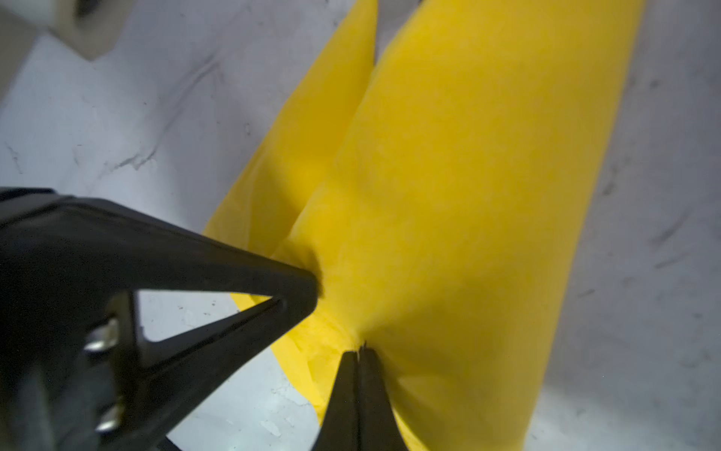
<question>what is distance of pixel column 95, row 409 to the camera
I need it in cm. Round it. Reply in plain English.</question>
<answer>The camera is separated from pixel column 95, row 409 by 6 cm.</answer>
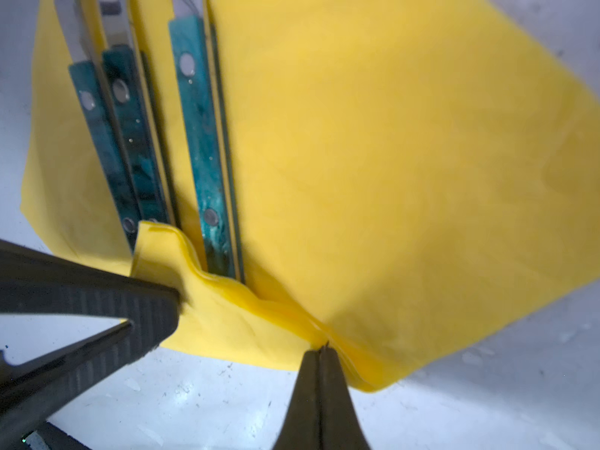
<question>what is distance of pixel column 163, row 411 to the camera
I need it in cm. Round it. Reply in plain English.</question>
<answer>The camera is separated from pixel column 163, row 411 by 18 cm.</answer>
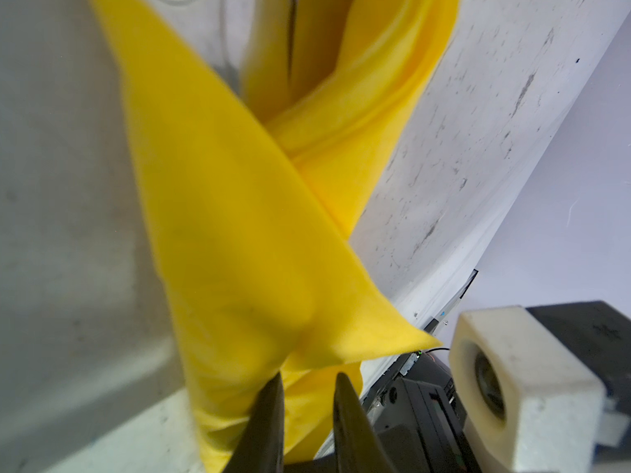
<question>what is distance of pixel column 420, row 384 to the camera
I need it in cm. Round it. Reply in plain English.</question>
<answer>The camera is separated from pixel column 420, row 384 by 15 cm.</answer>
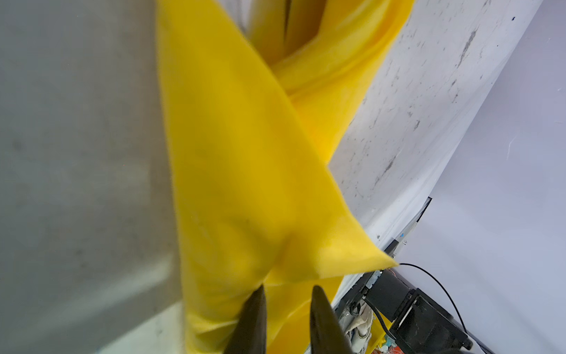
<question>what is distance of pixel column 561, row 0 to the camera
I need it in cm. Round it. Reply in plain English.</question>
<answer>The camera is separated from pixel column 561, row 0 by 37 cm.</answer>
